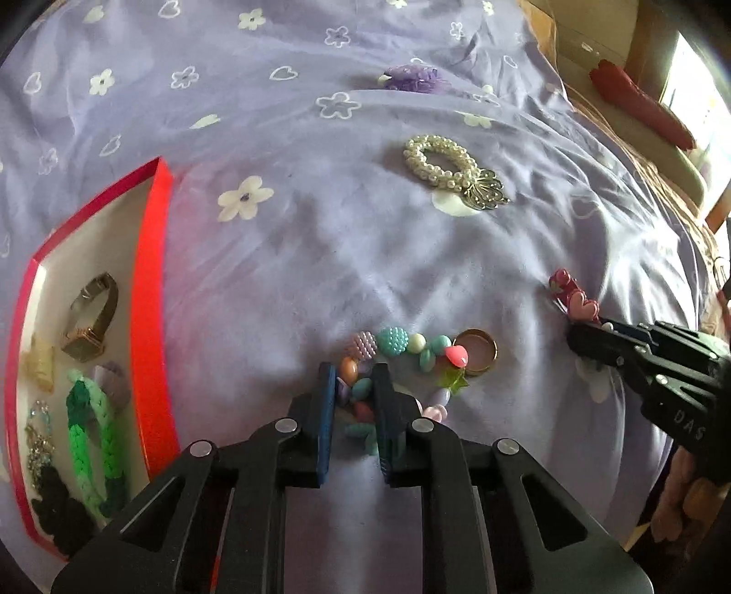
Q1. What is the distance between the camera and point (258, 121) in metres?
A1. Depth: 0.221m.

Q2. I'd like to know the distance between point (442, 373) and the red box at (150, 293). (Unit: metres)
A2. It's about 0.153m.

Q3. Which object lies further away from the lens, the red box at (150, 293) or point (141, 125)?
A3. Point (141, 125) is farther.

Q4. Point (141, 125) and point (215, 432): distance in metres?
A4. About 0.362m apart.

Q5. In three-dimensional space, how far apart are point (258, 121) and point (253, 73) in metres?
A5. Roughly 0.157m.

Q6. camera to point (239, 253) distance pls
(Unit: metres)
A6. Estimated at 0.156m.

